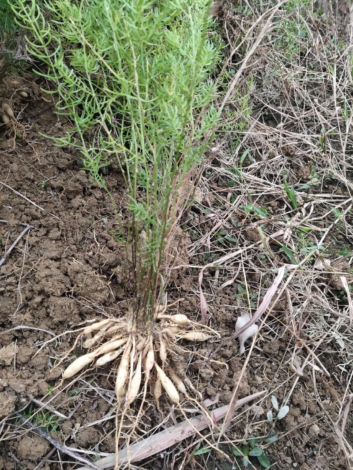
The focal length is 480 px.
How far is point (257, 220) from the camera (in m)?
0.788
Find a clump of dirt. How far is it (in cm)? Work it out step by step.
Pixel: (32, 447)
Edges: (16, 449), (48, 444)
Size in the image = sqrt((48 - 16)**2 + (449 - 444)**2) = 32 px
True size ~ 4.0 cm
Depth = focal length * true size / size in the image = 480 * 4.0 / 32 = 60.0 cm
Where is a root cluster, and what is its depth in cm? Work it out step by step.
Pixel: (139, 355)
Edges: (71, 363), (218, 336)
Size in the image = sqrt((218 - 71)**2 + (363 - 336)**2) = 149 px
True size ~ 19.9 cm
Depth = focal length * true size / size in the image = 480 * 19.9 / 149 = 64.1 cm
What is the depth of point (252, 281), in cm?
73.7
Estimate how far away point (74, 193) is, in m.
0.722
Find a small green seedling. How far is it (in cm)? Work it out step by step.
Pixel: (43, 419)
Edges: (25, 411), (58, 427)
Size in the image = sqrt((58 - 25)**2 + (427 - 411)**2) = 37 px
True size ~ 4.6 cm
Depth = focal length * true size / size in the image = 480 * 4.6 / 37 = 59.7 cm
